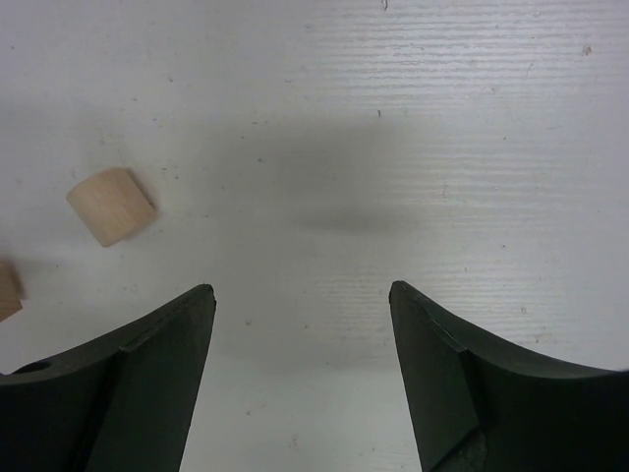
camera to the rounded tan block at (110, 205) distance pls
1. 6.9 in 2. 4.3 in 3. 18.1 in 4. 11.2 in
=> 1
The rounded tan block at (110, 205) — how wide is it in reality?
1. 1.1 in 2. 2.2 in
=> 1
